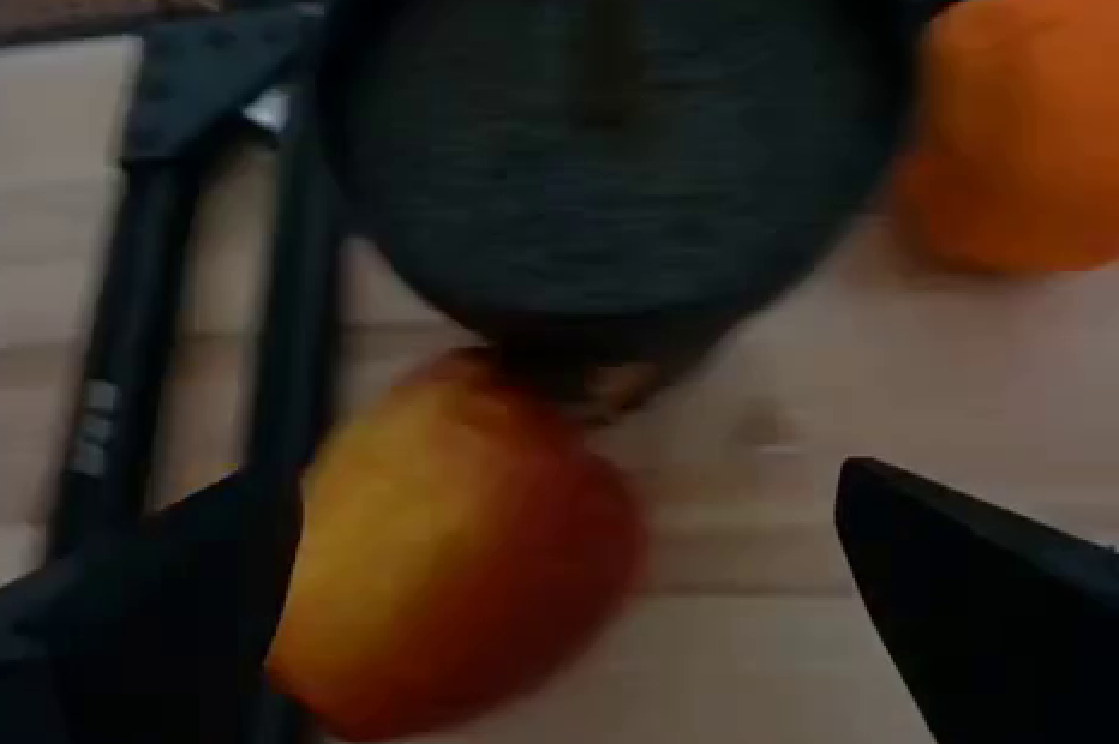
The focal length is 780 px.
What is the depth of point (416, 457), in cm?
16.6
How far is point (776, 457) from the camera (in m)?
0.220
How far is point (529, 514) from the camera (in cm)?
16.2
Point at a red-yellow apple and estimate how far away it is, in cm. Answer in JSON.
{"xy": [447, 555], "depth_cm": 15.6}
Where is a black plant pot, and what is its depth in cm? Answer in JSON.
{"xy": [603, 130], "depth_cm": 16.2}
